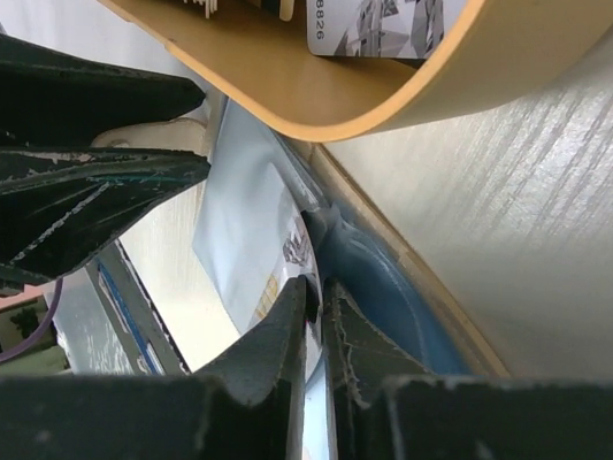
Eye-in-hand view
- Do you think point x=441, y=276 or point x=292, y=248 is closer to the camera?
= point x=441, y=276
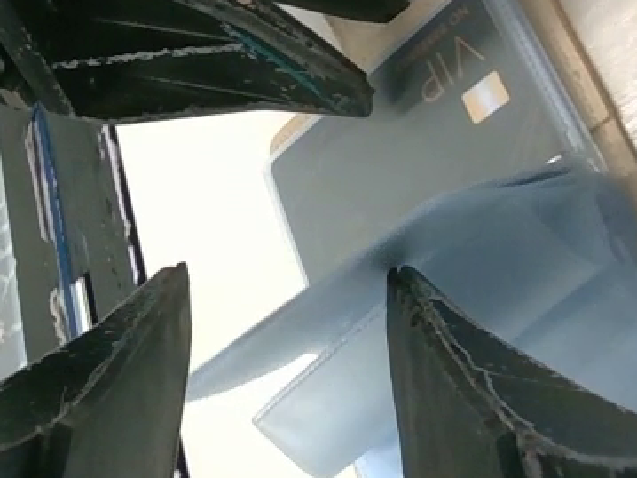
- Do you think point x=570, y=180 or point x=284, y=0 is closer to the camera?
= point x=570, y=180
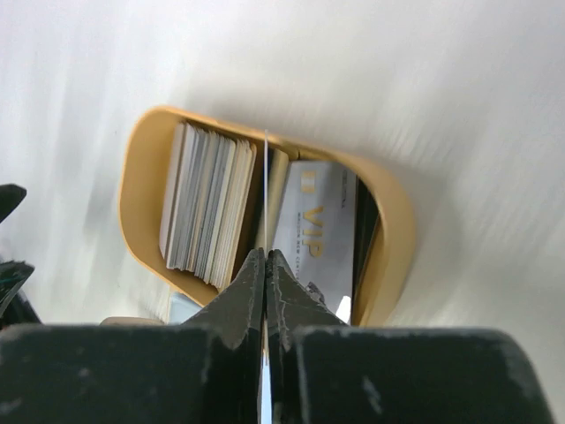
- Do you think point x=247, y=190 or point x=461, y=154 is closer to the camera?
= point x=461, y=154
